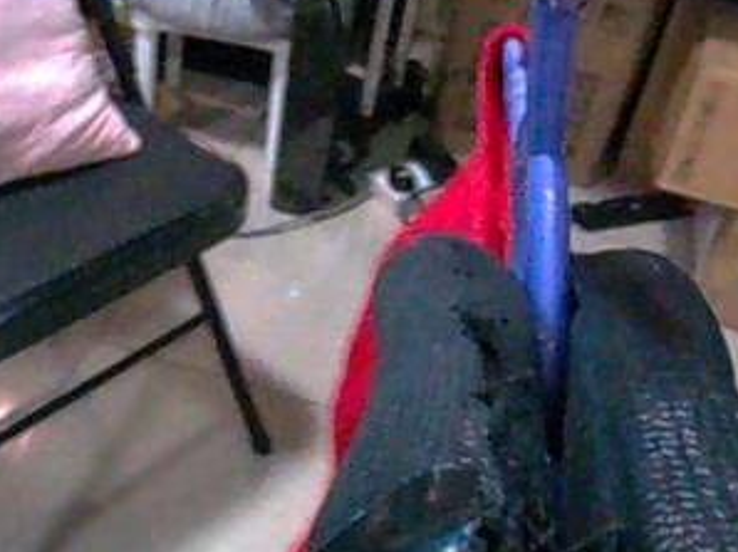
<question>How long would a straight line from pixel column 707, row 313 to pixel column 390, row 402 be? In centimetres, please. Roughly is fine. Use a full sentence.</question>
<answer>The real-world distance between pixel column 707, row 313 and pixel column 390, row 402 is approximately 3 centimetres.</answer>
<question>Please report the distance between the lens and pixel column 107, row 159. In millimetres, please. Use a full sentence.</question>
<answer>Pixel column 107, row 159 is at a depth of 966 millimetres.</answer>
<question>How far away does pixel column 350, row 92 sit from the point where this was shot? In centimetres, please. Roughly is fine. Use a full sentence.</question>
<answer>Pixel column 350, row 92 sits 144 centimetres from the camera.</answer>
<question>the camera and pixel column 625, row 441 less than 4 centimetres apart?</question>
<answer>nope</answer>
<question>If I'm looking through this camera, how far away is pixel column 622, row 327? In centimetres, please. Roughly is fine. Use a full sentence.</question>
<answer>Pixel column 622, row 327 has a depth from the camera of 8 centimetres.</answer>
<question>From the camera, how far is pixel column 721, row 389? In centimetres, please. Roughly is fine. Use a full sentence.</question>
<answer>From where the picture was taken, pixel column 721, row 389 is about 7 centimetres away.</answer>
